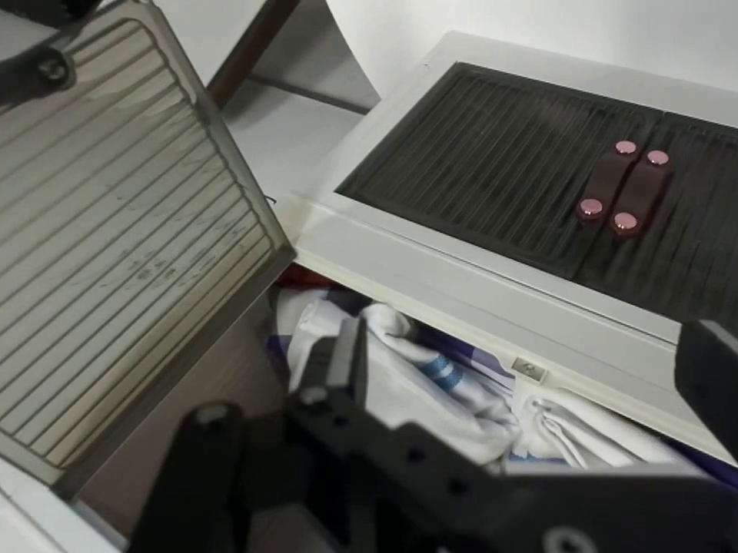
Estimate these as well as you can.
Query: What depth does the camera see point x=657, y=172 at?
Result: 386 mm
Query: Find the distance between the tea towel at pixel x=413, y=383 and the camera.
Result: 369 mm
Query: From the camera's point of view, which is nearer: point x=638, y=162 or point x=14, y=29?
Result: point x=638, y=162
Query: Along the optical axis, what's the offset from point x=157, y=66 to point x=662, y=157?
Result: 74 mm
Query: 200 mm: is point x=294, y=422 farther than that from the camera? (Y/N)
Result: N
Query: Checking: how far is the tea towel at pixel x=413, y=383 from point x=14, y=29?
Result: 1441 mm
